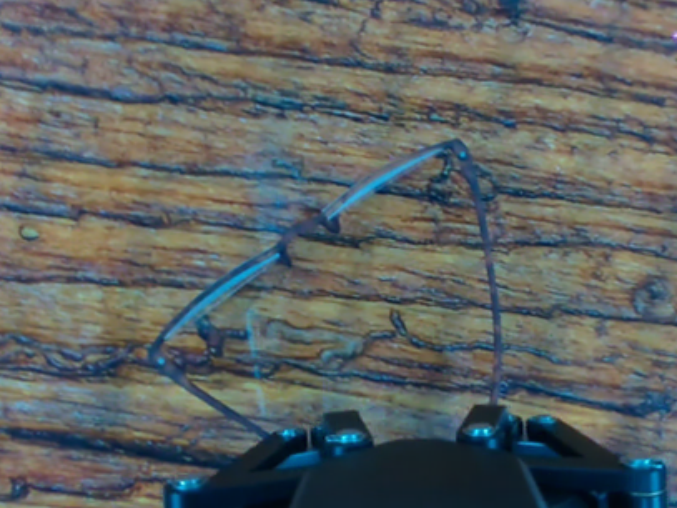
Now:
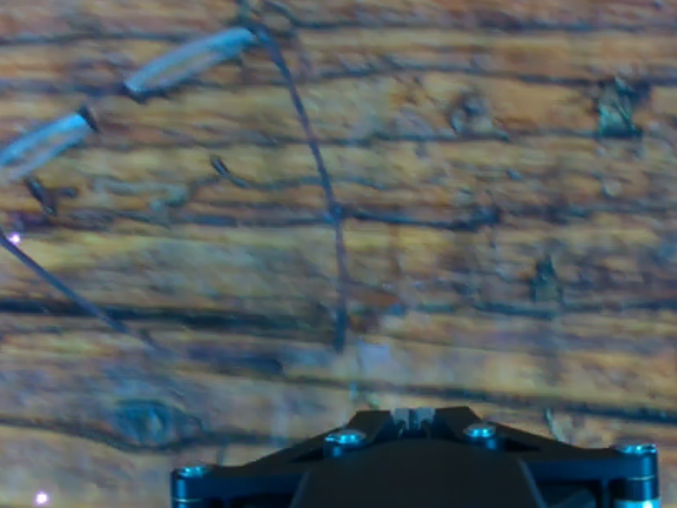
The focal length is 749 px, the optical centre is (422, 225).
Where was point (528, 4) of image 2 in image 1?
out of view
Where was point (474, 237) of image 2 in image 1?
[642, 422]
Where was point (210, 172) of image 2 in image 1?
[387, 327]
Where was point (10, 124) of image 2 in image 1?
[187, 255]
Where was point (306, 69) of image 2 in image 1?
[500, 233]
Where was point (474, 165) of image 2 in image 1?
[651, 349]
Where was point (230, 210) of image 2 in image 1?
[400, 368]
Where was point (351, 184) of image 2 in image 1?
[527, 354]
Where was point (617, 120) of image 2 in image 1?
out of view
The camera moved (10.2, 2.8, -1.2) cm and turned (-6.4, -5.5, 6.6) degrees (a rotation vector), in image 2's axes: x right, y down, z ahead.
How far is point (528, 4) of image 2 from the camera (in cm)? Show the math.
Match in image 1: out of view, so can't triangulate
Estimated depth ≈ 29.6 cm
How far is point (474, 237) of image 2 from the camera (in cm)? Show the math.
Match in image 1: (642, 422)
Lens distortion: small
Without the rotation = (642, 422) rotated by (6.4, 5.5, -6.6) degrees = (734, 309)
Disparity in x = 734 − 474 = 260 px
Pixels from centre = 734 − 422 = 312 px
Depth = (focal length × move right − pixels from centre × move ahead) ÷ disparity = (749 × 10.2 − 312 × (-1.2)) ÷ 260 = (7639.8 − (-374.4)) ÷ 260 = 8014.2 ÷ 260 = 30.8 cm
